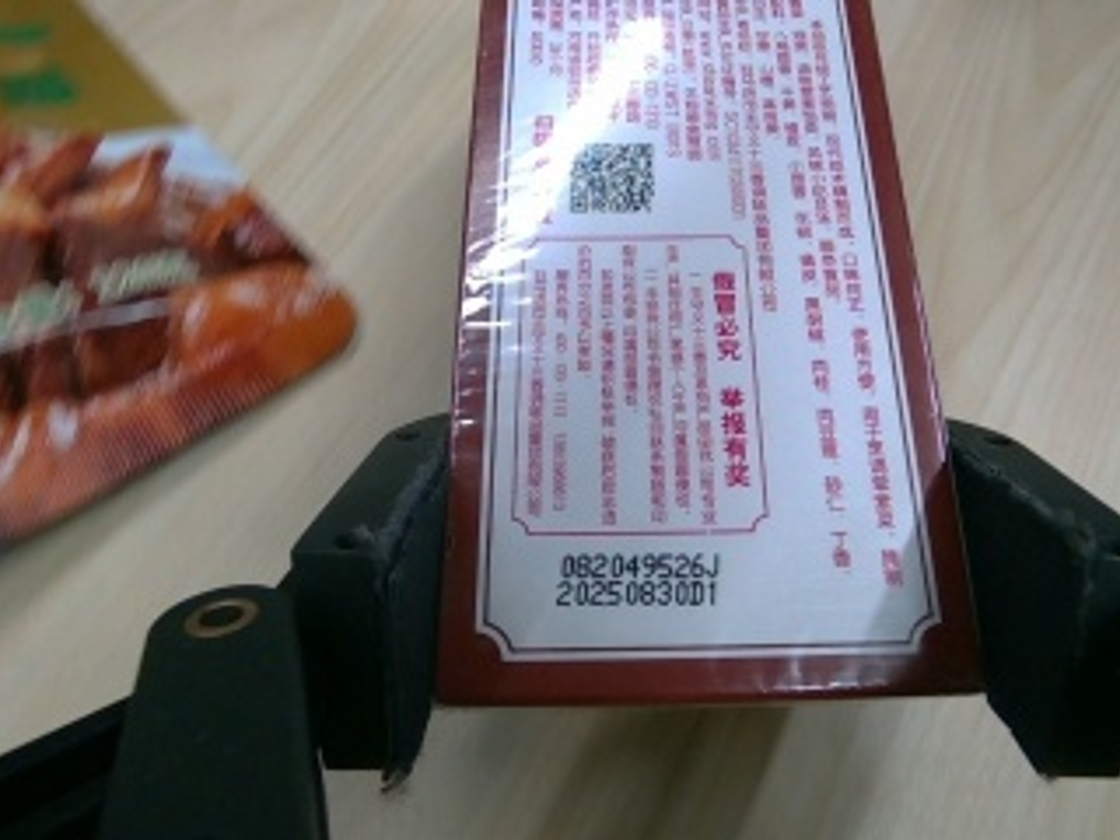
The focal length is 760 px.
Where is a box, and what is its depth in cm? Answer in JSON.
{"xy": [705, 554], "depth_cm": 7.8}
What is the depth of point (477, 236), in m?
0.092
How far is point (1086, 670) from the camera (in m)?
0.067
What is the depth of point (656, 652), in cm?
7.5
